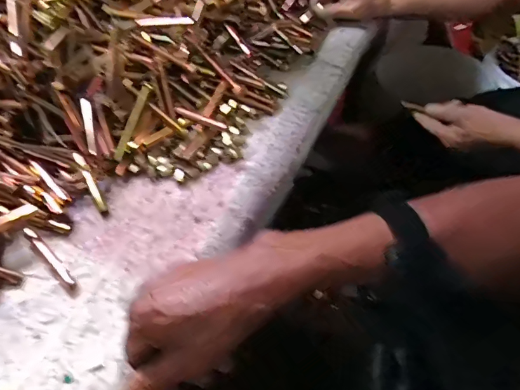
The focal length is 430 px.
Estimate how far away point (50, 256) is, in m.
0.43
